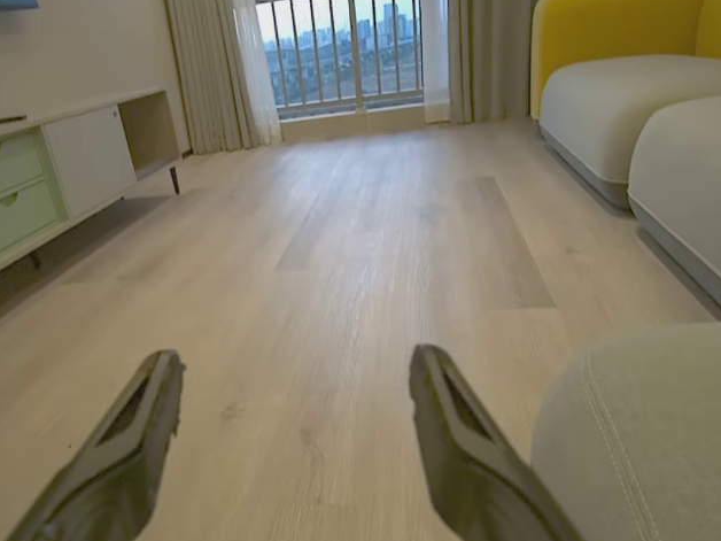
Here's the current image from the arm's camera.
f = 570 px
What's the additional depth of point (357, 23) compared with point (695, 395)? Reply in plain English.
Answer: Roughly 3.10 m farther from the camera.
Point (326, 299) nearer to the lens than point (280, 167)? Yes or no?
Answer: Yes.
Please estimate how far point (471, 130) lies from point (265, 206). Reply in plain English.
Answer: ~1.44 m
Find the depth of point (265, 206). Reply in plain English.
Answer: The camera is 2.34 m from point (265, 206).
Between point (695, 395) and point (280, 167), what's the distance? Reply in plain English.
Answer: They're about 2.74 m apart.
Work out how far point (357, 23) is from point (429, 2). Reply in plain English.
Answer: roughly 0.44 m
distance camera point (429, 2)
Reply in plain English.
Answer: Point (429, 2) sits about 3.38 m away.
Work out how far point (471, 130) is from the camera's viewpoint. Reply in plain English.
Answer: 3.25 m from the camera.
